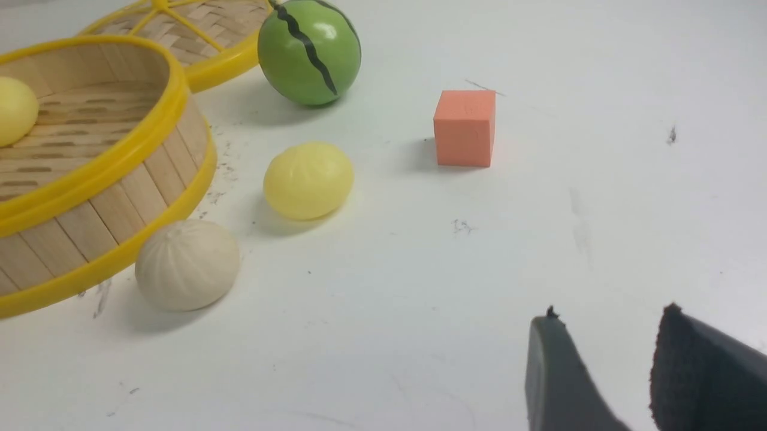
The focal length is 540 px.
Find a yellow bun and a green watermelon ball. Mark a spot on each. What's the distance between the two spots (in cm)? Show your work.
Yellow bun: pixel (310, 172), depth ≈ 30.5 cm
Green watermelon ball: pixel (310, 48), depth ≈ 36.7 cm
Difference across the image ≈ 9.0 cm
Depth difference = 36.7 − 30.5 = 6.2 cm
Straight-line distance = √(difference across the image² + depth difference²) = √(9.0² + 6.2²) = 10.9 cm
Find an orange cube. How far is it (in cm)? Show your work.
Position in the image: (464, 115)
Edges: (464, 90), (464, 166)
Size in the image = 166 − 90 = 76 px
Actual size ≈ 4.6 cm
Depth = focal length × actual size / size in the image = 540 × 4.6 / 76 = 32.7 cm
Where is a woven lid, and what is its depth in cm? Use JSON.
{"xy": [206, 30], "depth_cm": 48.8}
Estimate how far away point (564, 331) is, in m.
0.10
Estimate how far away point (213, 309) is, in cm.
28.9
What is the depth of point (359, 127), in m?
0.39
